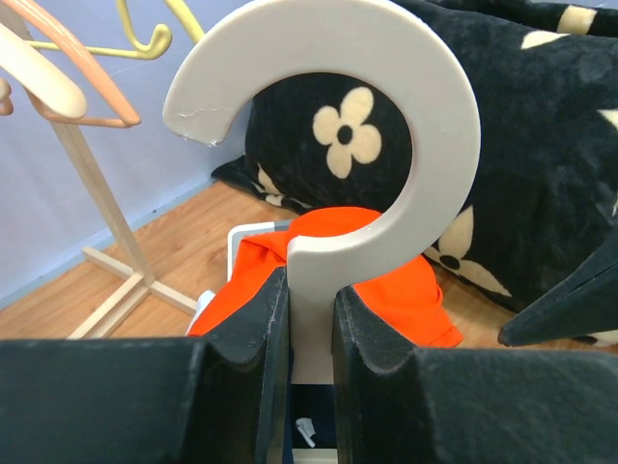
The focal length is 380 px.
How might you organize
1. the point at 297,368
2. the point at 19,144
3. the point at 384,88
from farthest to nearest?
the point at 19,144 → the point at 297,368 → the point at 384,88

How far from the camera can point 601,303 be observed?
0.495 feet

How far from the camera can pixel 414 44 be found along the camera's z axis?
0.077m

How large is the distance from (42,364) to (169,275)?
0.584m

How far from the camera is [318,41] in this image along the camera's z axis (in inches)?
3.01

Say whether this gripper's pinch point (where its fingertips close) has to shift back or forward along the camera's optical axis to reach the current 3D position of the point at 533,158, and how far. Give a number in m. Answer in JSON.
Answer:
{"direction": "forward", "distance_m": 0.231}

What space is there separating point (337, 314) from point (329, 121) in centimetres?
43.1

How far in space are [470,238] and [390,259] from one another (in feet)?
1.244

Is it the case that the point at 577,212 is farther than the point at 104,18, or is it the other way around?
the point at 104,18

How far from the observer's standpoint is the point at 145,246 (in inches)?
24.33

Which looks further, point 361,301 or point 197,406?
point 361,301

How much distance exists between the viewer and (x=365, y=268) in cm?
11.2

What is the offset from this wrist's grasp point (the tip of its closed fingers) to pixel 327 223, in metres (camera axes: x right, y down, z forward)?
(0.014, -0.031, 0.251)

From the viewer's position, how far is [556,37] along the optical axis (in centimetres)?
41.1

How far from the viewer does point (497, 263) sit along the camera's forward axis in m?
0.451

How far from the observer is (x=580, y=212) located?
0.378m

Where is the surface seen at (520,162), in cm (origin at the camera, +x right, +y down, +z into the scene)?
(21.3, -7.5, 38.6)

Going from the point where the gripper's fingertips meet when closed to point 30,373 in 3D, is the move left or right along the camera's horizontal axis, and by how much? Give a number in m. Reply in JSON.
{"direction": "left", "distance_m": 0.024}

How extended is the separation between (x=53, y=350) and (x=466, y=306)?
22.49 inches

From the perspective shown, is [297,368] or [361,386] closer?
[361,386]

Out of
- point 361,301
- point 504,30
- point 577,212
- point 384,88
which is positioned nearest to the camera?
point 384,88

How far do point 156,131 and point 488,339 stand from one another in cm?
60.2

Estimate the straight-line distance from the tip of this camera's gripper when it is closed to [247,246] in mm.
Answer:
255

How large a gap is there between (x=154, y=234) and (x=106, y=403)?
2.162 ft

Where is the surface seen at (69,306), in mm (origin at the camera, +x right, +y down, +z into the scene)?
(-354, 103, 537)

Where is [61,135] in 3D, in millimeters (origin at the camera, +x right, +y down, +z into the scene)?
(-250, -98, 367)

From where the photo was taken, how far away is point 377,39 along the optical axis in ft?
0.249
